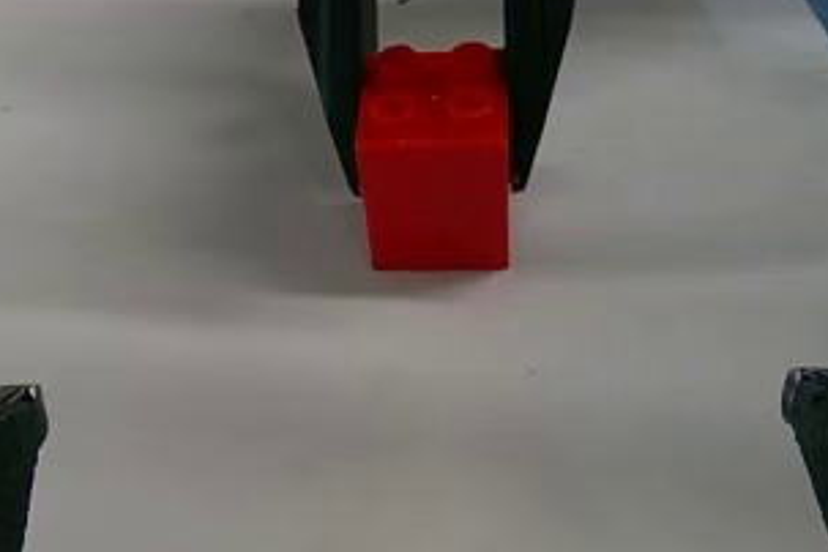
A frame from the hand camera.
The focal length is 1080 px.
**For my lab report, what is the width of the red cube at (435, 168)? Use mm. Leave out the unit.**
31

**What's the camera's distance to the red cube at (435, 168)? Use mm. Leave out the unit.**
220

